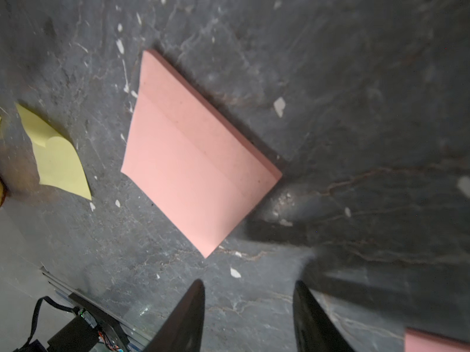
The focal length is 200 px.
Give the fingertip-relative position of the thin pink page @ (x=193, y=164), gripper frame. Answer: Left: 30 mm; up: 48 mm; forward: 30 mm.
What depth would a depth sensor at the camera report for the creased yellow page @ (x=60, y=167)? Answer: ~190 mm.
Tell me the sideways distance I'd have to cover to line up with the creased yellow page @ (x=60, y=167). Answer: Left: 185 mm.
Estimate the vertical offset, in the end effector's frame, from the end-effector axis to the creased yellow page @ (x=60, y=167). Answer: Up: 10 mm.
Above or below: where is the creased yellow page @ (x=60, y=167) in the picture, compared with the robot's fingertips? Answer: Above.
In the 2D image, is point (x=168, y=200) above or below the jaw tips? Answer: Above.
